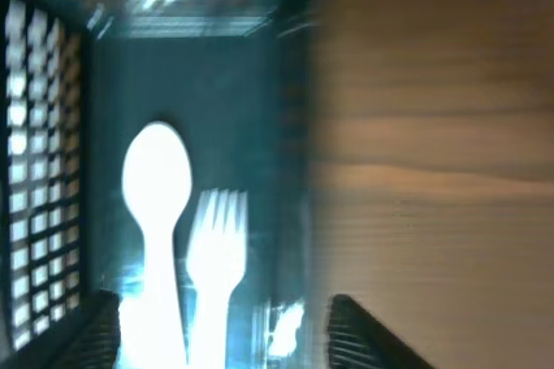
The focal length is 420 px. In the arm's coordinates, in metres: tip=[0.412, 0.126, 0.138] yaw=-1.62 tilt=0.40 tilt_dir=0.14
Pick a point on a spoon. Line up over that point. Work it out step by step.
Spoon: pixel (156, 179)
Spot straight below the gripper: (241, 225)
Error right in the picture ~ -0.045 m
Error up in the picture ~ 0.026 m
Picture right, in the arm's axes = (cos(yaw), sin(yaw)) = (cos(-1.62), sin(-1.62)) = (-0.049, -0.999)
Picture up, in the arm's axes = (-sin(yaw), cos(yaw)) = (0.999, -0.049)
Move = error right * picture right + error up * picture up = -0.045 * (-0.049, -0.999) + 0.026 * (0.999, -0.049) = (0.028, 0.044) m
New position = tip + move = (0.412, 0.126) + (0.028, 0.044) = (0.440, 0.170) m
Length of the move = sqrt(0.028**2 + 0.044**2) = 0.052 m
Lined up to begin with (within 0.02 m)? 0.052 >= 0.02, so no
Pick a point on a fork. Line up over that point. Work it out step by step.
Fork: pixel (217, 248)
Spot straight below the gripper: (241, 225)
Error right in the picture ~ -0.013 m
Error up in the picture ~ -0.014 m
Picture right, in the arm's axes = (cos(yaw), sin(yaw)) = (cos(-1.62), sin(-1.62)) = (-0.049, -0.999)
Picture up, in the arm's axes = (-sin(yaw), cos(yaw)) = (0.999, -0.049)
Move = error right * picture right + error up * picture up = -0.013 * (-0.049, -0.999) + (-0.014) * (0.999, -0.049) = (-0.013, 0.014) m
New position = tip + move = (0.412, 0.126) + (-0.013, 0.014) = (0.399, 0.140) m
Length of the move = sqrt((-0.013)**2 + 0.014**2) = 0.019 m
Lined up to begin with (within 0.02 m)? 0.019 < 0.02, so yes
